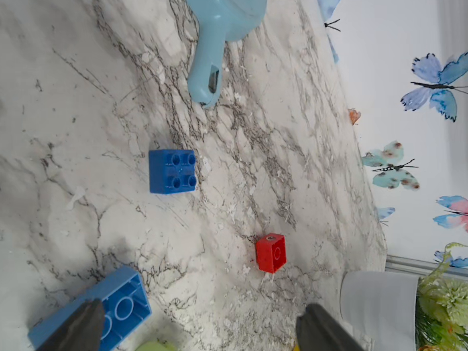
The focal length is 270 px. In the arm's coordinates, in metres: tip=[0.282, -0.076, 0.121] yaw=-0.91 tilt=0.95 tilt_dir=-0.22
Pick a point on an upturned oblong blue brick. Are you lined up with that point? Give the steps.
Upturned oblong blue brick: pixel (127, 303)
Going straight down, the gripper lands at: (70, 256)
Gap right in the picture ≈ 0.026 m
Gap up in the picture ≈ -0.028 m
Picture right, in the arm's axes = (cos(yaw), sin(yaw)) = (cos(-0.91), sin(-0.91)) = (0.614, -0.790)
Picture up, in the arm's axes = (-sin(yaw), cos(yaw)) = (0.790, 0.614)
Move = gap right * picture right + gap up * picture up = 0.026 * (0.614, -0.790) + (-0.028) * (0.790, 0.614) = (-0.006, -0.038) m
Target = tip + move = (0.282, -0.076) + (-0.006, -0.038) = (0.276, -0.114) m
Distance to move = sqrt((-0.006)^2 + (-0.038)^2) = 0.038 m
Lined up (within 0.02 m)? 0.038 >= 0.02, so no
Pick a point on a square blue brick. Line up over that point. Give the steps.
Square blue brick: pixel (171, 171)
Going straight down, the gripper lands at: (70, 256)
Gap right in the picture ≈ 0.063 m
Gap up in the picture ≈ 0.051 m
Picture right, in the arm's axes = (cos(yaw), sin(yaw)) = (cos(-0.91), sin(-0.91)) = (0.614, -0.790)
Picture up, in the arm's axes = (-sin(yaw), cos(yaw)) = (0.790, 0.614)
Move = gap right * picture right + gap up * picture up = 0.063 * (0.614, -0.790) + 0.051 * (0.790, 0.614) = (0.079, -0.018) m
Target = tip + move = (0.282, -0.076) + (0.079, -0.018) = (0.361, -0.094) m
Distance to move = sqrt(0.079^2 + (-0.018)^2) = 0.081 m
Lined up already (within 0.02 m)? 0.081 >= 0.02, so no
